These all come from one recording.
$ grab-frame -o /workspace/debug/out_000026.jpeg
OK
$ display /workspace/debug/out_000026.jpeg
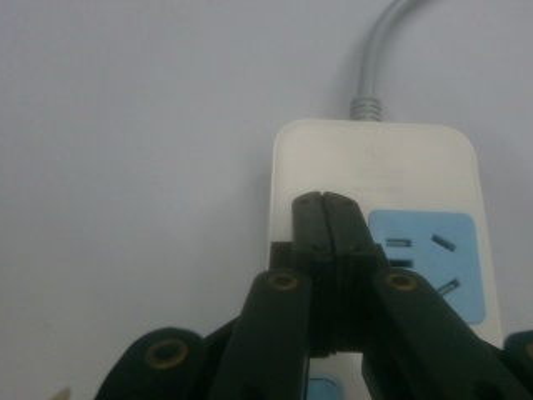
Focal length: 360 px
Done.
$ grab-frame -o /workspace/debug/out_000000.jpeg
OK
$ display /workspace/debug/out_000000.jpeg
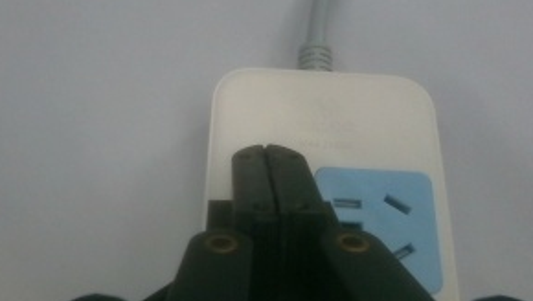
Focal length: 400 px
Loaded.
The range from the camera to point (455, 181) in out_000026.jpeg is 11.9cm.
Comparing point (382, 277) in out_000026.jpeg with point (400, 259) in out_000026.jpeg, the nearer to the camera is point (382, 277) in out_000026.jpeg.
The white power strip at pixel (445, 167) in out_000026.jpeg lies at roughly 12.1cm from the camera.
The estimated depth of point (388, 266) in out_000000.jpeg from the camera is 6.7cm.
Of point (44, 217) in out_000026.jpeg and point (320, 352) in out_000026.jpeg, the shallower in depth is point (320, 352) in out_000026.jpeg.
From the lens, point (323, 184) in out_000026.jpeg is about 12.1cm away.
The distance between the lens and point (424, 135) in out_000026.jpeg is 12.5cm.
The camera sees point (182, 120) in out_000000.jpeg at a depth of 15.4cm.
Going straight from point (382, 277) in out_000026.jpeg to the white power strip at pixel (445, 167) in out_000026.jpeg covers 6.8cm.
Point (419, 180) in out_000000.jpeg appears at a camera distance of 12.3cm.
